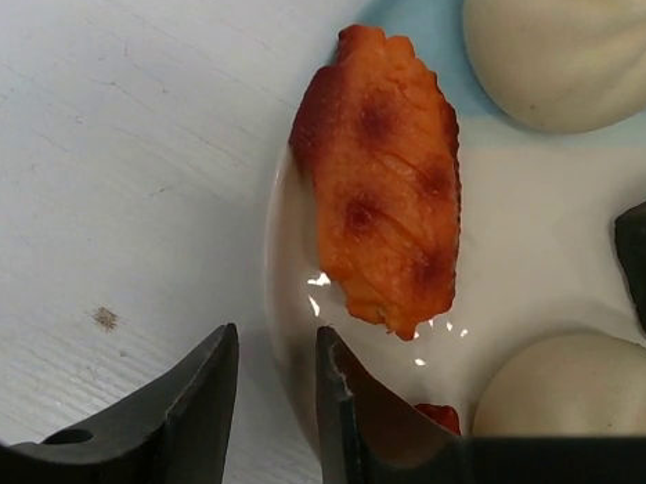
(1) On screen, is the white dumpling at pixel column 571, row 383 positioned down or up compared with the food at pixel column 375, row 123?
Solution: Down
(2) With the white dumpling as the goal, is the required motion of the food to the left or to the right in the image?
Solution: Right
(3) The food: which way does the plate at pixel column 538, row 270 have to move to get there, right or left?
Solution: Left
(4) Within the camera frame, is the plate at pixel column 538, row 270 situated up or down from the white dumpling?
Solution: Up
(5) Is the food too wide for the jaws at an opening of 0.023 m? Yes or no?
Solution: Yes
